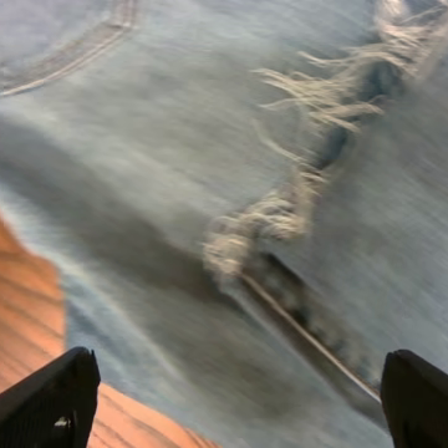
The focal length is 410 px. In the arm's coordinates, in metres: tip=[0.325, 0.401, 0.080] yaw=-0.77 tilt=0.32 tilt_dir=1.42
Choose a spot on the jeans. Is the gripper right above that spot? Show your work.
Jeans: at (423, 184)
Where the gripper would land: (275, 270)
Offset right in the image ~ 0.058 m
Offset up in the image ~ 0.039 m
Image right, in the arm's axes = (cos(yaw), sin(yaw)) = (cos(-0.77), sin(-0.77)) = (0.718, -0.696)
Image up, in the arm's axes = (-sin(yaw), cos(yaw)) = (0.696, 0.718)
Move = offset right * image right + offset up * image up = 0.058 * (0.718, -0.696) + 0.039 * (0.696, 0.718) = (0.069, -0.012) m
Target = tip + move = (0.325, 0.401) + (0.069, -0.012) = (0.394, 0.389) m
Length of the move = sqrt(0.069**2 + (-0.012)**2) = 0.070 m
Lined up (within 0.02 m)? 0.070 >= 0.02, so no
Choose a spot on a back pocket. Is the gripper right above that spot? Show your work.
Back pocket: at (11, 42)
Where the gripper would land: (275, 270)
Offset right in the image ~ -0.124 m
Offset up in the image ~ 0.100 m
Image right, in the arm's axes = (cos(yaw), sin(yaw)) = (cos(-0.77), sin(-0.77)) = (0.718, -0.696)
Image up, in the arm's axes = (-sin(yaw), cos(yaw)) = (0.696, 0.718)
Move = offset right * image right + offset up * image up = -0.124 * (0.718, -0.696) + 0.100 * (0.696, 0.718) = (-0.019, 0.158) m
Target = tip + move = (0.325, 0.401) + (-0.019, 0.158) = (0.306, 0.559) m
Length of the move = sqrt((-0.019)**2 + 0.158**2) = 0.159 m
Lined up (within 0.02 m)? 0.159 >= 0.02, so no
